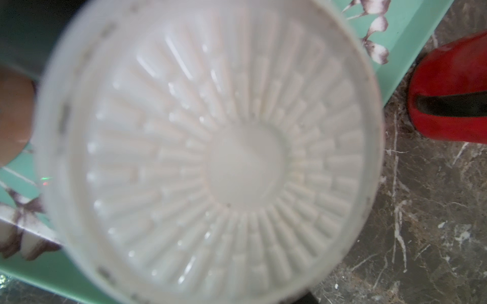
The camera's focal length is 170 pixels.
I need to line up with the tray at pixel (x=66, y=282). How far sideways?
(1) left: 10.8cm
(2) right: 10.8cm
(1) left: 10.8cm
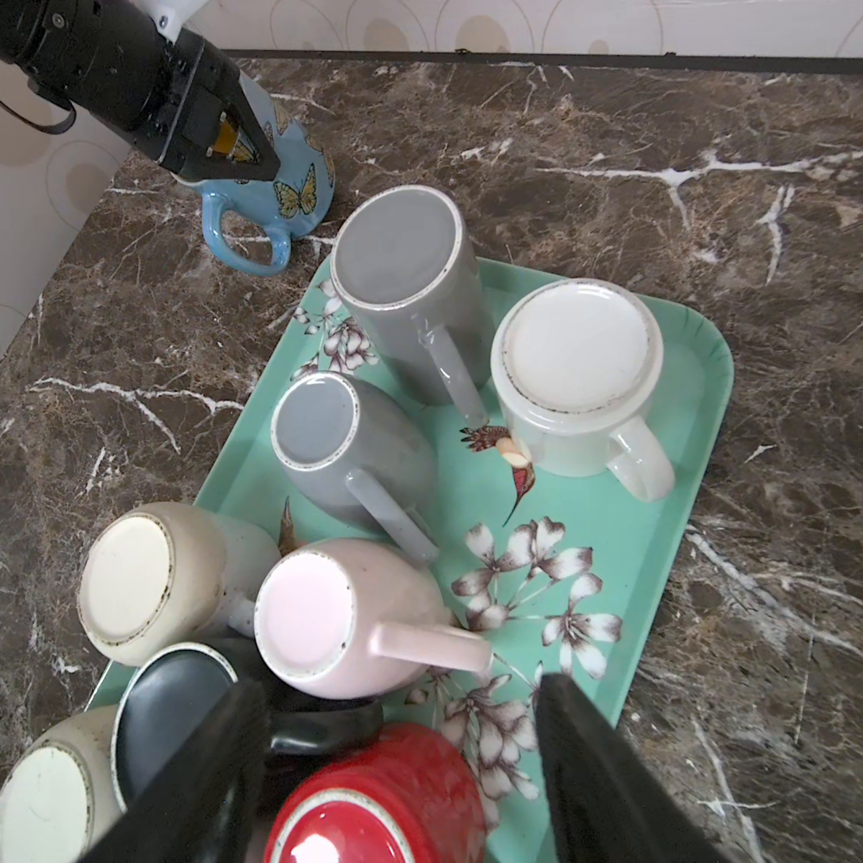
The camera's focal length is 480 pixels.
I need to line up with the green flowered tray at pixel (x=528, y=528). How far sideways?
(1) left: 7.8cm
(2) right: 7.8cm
(2) right: 7.8cm
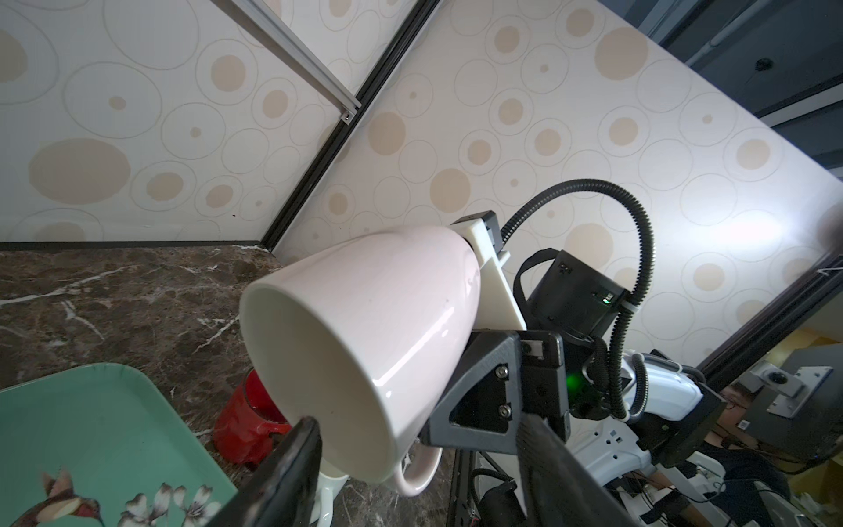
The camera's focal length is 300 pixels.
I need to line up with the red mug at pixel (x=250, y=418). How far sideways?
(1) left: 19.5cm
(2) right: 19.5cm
(1) left: 19.5cm
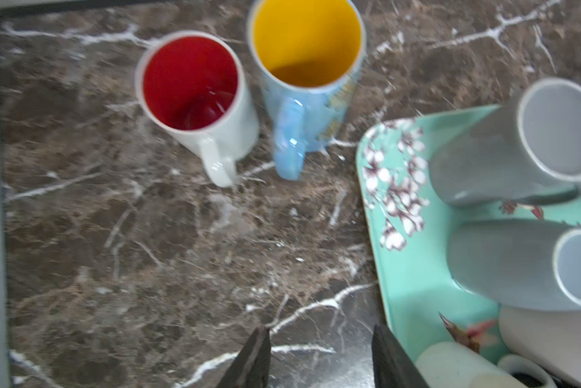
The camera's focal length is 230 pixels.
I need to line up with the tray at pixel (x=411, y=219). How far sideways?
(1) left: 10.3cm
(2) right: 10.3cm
(2) right: 10.3cm
